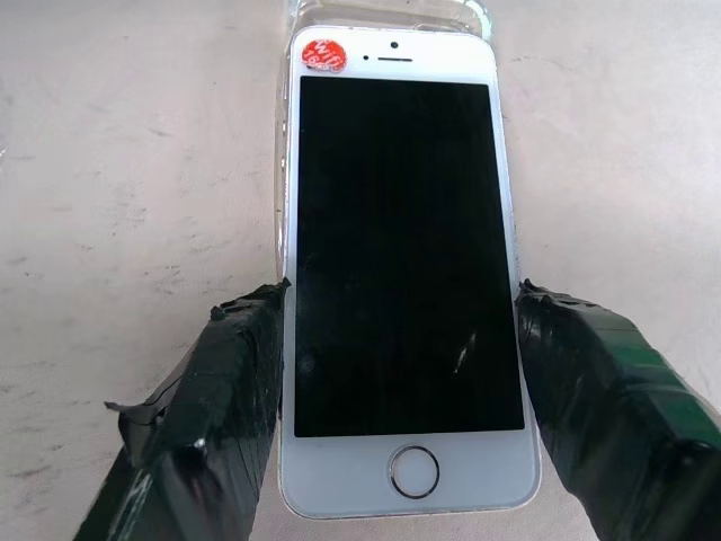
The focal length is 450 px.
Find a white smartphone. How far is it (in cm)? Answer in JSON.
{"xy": [407, 416], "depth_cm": 9.4}
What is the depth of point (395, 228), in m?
0.105
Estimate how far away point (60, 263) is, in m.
0.103
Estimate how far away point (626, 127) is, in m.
0.134
